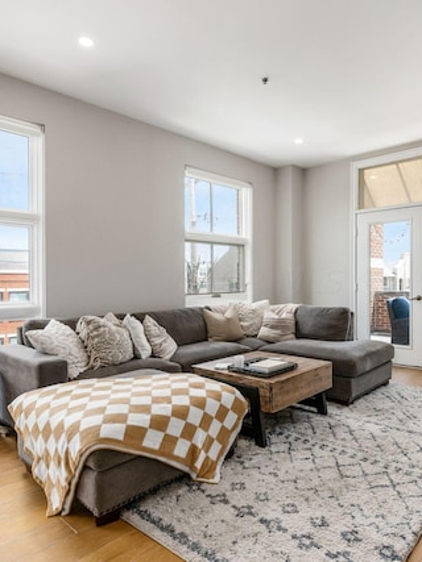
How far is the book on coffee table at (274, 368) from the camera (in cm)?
291.8
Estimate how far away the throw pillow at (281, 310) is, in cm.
469.1
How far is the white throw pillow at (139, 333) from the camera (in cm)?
342.0
